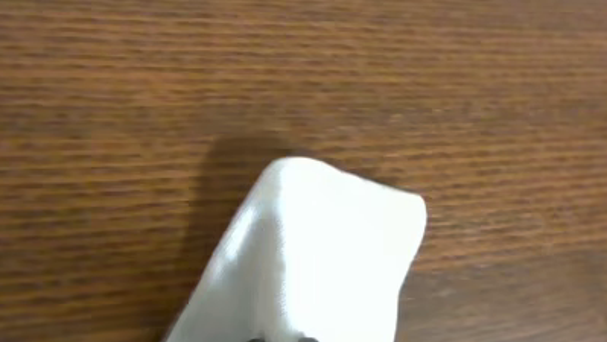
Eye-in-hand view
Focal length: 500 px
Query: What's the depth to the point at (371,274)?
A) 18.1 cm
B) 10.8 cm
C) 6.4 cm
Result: B)
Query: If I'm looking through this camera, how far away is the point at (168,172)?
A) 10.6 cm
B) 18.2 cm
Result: A)
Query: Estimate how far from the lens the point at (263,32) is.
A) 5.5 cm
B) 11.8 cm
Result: B)
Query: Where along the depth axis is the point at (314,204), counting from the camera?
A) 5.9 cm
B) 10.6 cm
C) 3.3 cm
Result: B)
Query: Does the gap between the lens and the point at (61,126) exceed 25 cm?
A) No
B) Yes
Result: A)
